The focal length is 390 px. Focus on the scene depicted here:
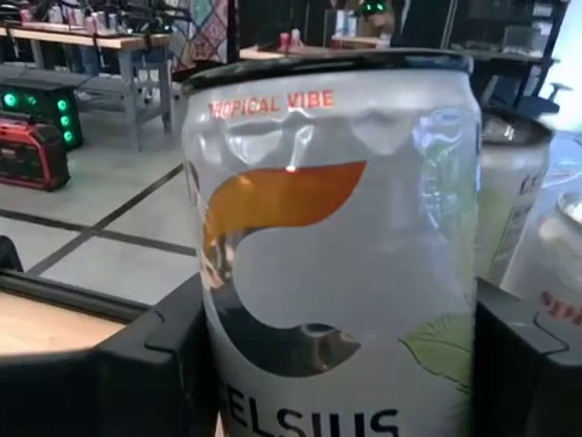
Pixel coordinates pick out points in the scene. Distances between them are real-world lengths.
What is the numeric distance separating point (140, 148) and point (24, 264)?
59.74 inches

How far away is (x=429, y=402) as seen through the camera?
70 mm

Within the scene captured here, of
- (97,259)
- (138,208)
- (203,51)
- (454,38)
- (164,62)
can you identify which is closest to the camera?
(97,259)

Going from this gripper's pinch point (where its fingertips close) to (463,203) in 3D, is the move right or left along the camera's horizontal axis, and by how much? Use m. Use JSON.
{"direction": "right", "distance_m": 0.017}

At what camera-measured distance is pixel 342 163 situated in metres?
0.060

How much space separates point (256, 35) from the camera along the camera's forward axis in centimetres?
338.9

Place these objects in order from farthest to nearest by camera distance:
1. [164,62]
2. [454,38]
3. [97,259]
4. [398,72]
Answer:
1. [164,62]
2. [454,38]
3. [97,259]
4. [398,72]

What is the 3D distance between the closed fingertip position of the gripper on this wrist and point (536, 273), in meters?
0.093

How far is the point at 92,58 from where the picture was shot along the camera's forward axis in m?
3.166

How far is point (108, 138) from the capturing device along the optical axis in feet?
10.818

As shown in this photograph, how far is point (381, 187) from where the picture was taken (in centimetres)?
6.1

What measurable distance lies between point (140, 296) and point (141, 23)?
8.350 ft

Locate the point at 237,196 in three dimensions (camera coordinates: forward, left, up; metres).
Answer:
(0.065, 0.009, 0.004)

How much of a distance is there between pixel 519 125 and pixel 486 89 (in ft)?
11.565

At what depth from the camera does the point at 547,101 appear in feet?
10.957

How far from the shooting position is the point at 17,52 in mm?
3387

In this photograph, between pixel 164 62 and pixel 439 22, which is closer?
pixel 439 22

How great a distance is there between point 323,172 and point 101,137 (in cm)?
368.2

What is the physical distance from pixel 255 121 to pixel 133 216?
235.8cm

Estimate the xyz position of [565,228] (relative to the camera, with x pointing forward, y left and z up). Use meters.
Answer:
(0.149, -0.106, -0.004)

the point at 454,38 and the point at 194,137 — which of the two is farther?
the point at 454,38

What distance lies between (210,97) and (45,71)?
3.842m

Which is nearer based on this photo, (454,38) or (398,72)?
(398,72)

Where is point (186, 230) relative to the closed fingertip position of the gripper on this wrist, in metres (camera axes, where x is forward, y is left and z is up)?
(2.064, 0.585, -0.044)

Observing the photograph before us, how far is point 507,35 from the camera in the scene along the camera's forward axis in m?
2.723

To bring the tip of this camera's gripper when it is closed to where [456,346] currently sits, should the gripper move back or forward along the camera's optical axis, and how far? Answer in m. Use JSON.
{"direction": "back", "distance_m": 0.039}

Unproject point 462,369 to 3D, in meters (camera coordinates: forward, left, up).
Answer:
(0.072, -0.032, -0.028)
